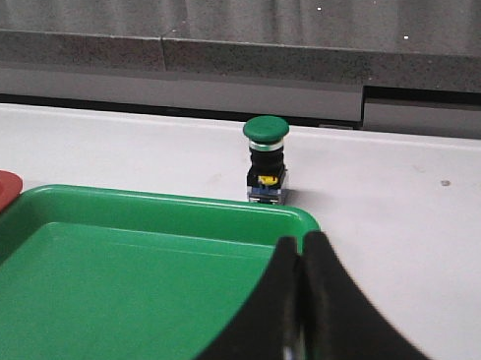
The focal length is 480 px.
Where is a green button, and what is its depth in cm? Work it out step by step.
Position in the image: (264, 130)
Edges: (243, 129), (288, 129)
Apparent size = 288 − 243 = 45 px
Actual size ≈ 3.7 cm
Distance = focal length × actual size / apparent size = 480 × 3.7 / 45 = 39.5 cm
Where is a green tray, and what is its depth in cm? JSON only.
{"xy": [113, 285], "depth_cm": 34.5}
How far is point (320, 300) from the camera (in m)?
0.083
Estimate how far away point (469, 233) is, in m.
0.396
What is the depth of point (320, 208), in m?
0.427
